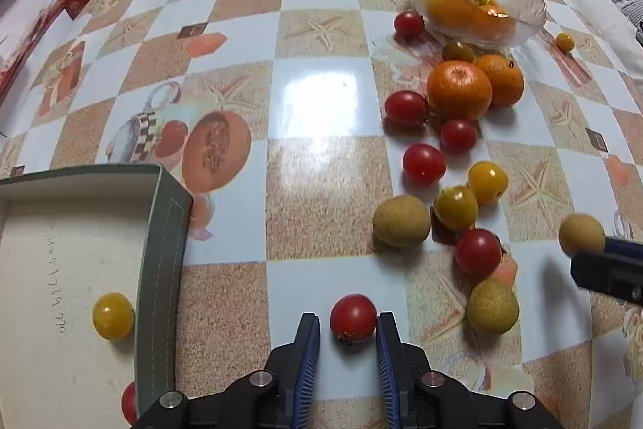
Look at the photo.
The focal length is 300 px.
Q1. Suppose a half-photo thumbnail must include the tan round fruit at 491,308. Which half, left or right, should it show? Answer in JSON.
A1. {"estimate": "right"}

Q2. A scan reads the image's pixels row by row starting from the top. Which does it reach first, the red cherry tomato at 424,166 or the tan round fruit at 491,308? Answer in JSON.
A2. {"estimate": "the red cherry tomato"}

